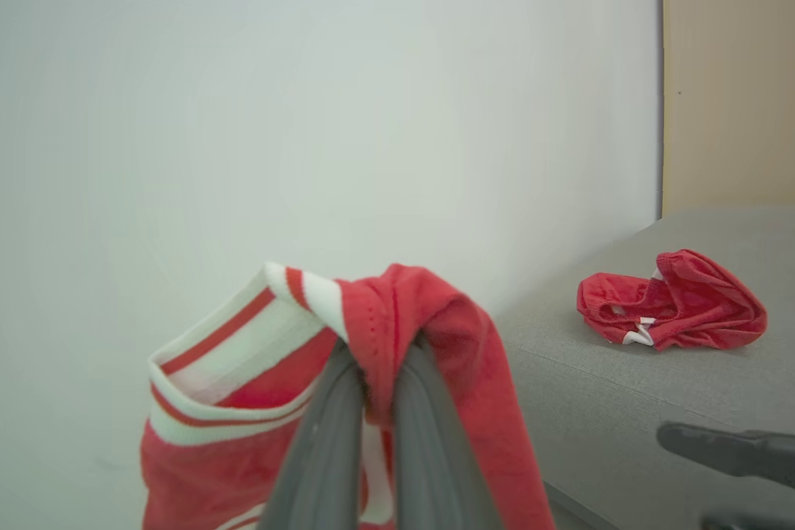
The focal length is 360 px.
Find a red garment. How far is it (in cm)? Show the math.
Pixel: (687, 308)
Edges: (671, 253), (672, 344)
Span in the image = sqrt((672 - 671)**2 + (344 - 253)**2) = 91 px
Actual span ~ 12.3 cm
Distance = focal length * actual span / span in the image = 360 * 12.3 / 91 = 48.7 cm
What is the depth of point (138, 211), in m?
0.428
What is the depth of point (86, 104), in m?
0.384
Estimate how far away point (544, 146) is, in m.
0.918
